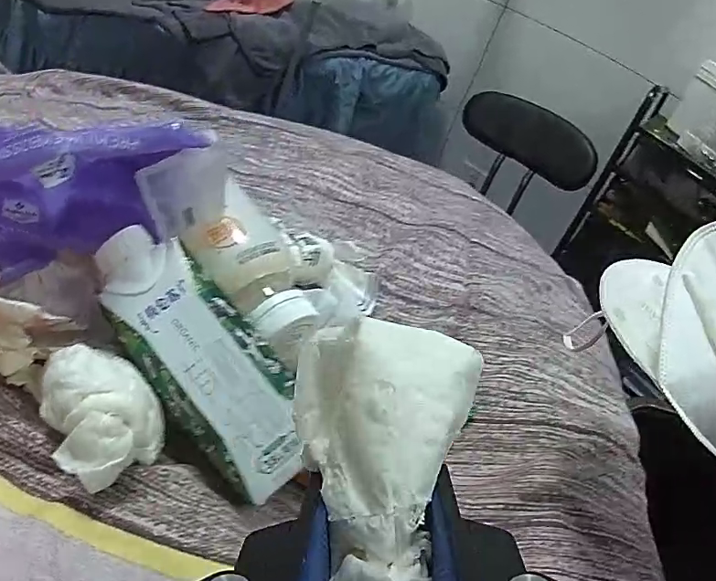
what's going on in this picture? a gripper is holding a folded white tissue or cloth over a round table with a streaky patterned covering, where a carton, a bottle, crumpled tissue and a purple plastic package are piled up.
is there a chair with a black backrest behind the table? yes, there is
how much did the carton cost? i can't tell its price from the photo.
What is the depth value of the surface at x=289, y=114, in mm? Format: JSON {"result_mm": 886}
